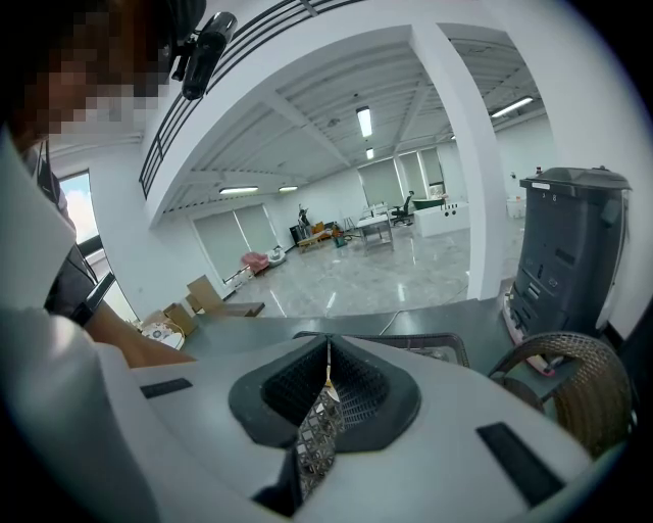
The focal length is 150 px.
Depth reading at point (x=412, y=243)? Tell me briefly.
That's 3.44 metres.
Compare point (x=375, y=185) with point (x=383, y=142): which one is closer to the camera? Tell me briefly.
Should be point (x=383, y=142).
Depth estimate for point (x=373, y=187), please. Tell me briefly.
Maybe 5.65 metres.
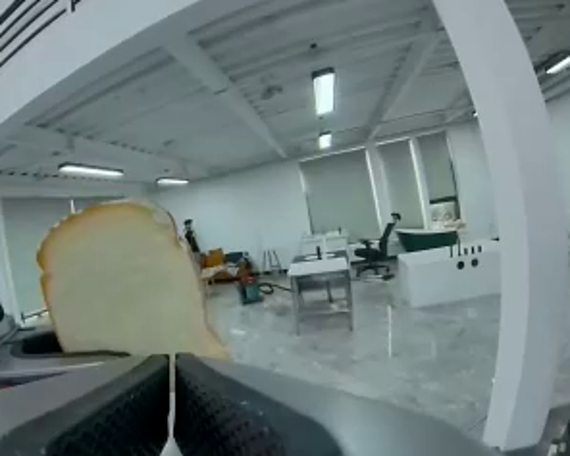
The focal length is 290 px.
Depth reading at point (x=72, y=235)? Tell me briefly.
That's 0.14 metres.
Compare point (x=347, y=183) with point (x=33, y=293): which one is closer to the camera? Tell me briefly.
Should be point (x=33, y=293).
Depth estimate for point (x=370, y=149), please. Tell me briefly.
Maybe 6.31 metres.
